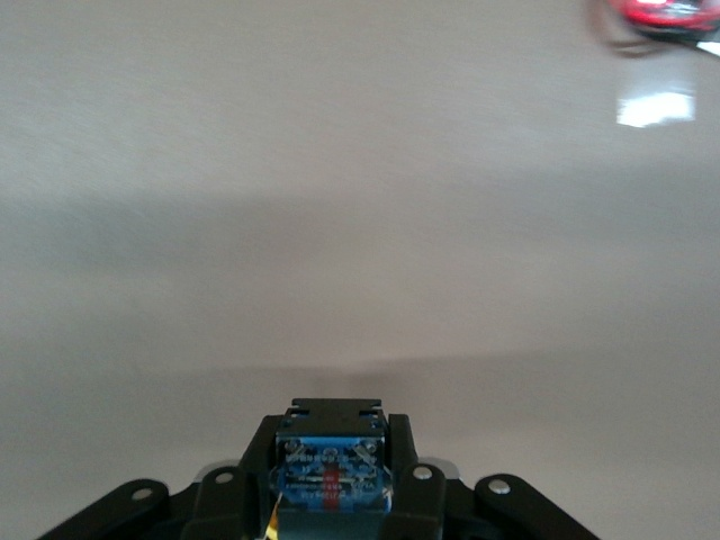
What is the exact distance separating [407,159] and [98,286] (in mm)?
144

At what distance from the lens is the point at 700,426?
207 millimetres

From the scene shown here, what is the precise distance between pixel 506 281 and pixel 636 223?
60 mm

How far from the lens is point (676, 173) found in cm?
18.0

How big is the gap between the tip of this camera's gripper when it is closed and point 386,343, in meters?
0.049

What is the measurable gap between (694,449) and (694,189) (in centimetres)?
12.5

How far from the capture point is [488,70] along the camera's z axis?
0.170 m

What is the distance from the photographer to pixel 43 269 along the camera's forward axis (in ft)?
0.611

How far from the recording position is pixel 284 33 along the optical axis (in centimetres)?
16.6

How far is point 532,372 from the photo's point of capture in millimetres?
200

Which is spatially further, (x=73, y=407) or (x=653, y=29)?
(x=73, y=407)

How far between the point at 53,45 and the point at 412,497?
203mm

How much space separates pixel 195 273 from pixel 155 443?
0.087m

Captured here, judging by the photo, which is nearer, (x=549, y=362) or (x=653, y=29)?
(x=653, y=29)

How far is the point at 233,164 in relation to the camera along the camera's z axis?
177 millimetres

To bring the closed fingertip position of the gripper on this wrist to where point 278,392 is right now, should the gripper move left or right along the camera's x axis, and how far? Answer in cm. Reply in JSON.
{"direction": "left", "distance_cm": 2.9}

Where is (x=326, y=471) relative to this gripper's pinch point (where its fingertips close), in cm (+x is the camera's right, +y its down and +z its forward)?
(0.0, -0.5, -3.8)

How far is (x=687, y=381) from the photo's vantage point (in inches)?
7.92

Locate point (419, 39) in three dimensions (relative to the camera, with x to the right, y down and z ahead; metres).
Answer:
(0.021, -0.091, 0.167)

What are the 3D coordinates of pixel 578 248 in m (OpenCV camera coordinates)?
(0.093, -0.012, 0.187)

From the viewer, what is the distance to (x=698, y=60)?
170 mm

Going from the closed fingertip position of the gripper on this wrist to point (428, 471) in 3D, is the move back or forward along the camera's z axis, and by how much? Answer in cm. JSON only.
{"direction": "back", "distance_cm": 4.8}

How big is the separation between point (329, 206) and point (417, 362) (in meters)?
0.080

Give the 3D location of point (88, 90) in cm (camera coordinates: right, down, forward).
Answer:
(-10.8, -7.3, 17.0)
